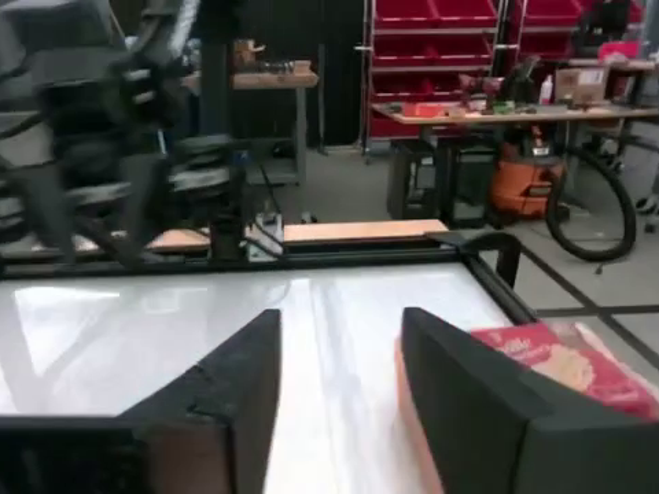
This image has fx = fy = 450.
Can you tell how far the point at (x=154, y=291) is from the camera? Roughly is fine. Answer: 0.6 m
Please tell me the depth of the point at (x=161, y=375) as seen from the camera. Roughly is fine. Answer: 0.5 m
What's the straight distance from the point at (x=161, y=375) over to the red bag at pixel (x=563, y=364)? Roughly is fine. Answer: 0.4 m
Tell me the distance from the viewpoint to the red bag at pixel (x=563, y=364). Roughly is fine. Answer: 0.4 m
how much further is the point at (x=617, y=28) than the point at (x=582, y=157) from the cam
Roughly is fine. Answer: 0.7 m
